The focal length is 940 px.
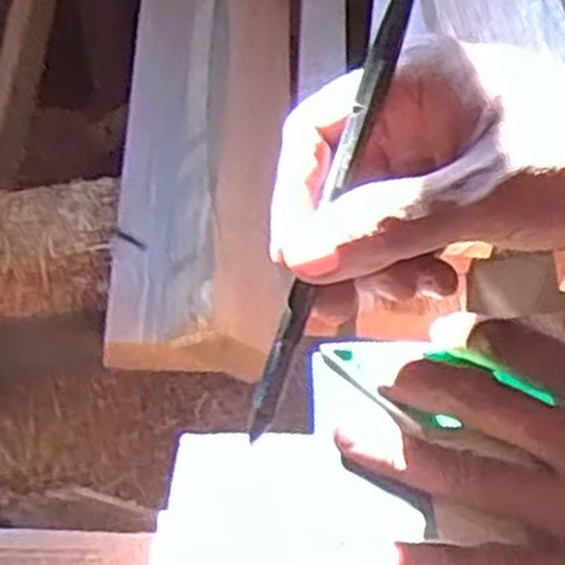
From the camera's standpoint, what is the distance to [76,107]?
1.37 meters

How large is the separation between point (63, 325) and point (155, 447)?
0.18m

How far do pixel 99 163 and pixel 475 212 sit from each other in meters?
1.12

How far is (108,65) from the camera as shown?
1304mm

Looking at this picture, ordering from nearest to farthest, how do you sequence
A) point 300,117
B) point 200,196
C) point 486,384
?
point 300,117, point 486,384, point 200,196

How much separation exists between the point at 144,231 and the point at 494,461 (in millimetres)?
354

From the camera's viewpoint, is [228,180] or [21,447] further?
[21,447]

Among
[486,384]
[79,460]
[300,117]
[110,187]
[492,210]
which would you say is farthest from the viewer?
[79,460]

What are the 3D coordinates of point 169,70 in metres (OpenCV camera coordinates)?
(-0.086, -0.160, 0.704)

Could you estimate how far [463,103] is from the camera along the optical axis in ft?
0.89

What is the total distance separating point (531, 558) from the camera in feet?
0.97

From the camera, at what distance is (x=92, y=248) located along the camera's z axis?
64.6 cm

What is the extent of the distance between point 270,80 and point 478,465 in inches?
18.83

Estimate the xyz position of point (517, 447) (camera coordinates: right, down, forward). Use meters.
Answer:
(0.078, 0.055, 0.314)

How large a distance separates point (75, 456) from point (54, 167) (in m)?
0.59

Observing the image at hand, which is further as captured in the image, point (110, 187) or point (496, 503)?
point (110, 187)

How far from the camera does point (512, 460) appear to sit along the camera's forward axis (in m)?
0.32

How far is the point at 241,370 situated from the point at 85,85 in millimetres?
854

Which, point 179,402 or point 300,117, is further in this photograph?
point 179,402

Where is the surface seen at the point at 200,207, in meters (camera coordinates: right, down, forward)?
(-0.052, -0.048, 0.595)

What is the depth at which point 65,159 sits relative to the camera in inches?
50.63

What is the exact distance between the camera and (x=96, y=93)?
1.35 metres

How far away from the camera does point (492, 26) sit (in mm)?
520
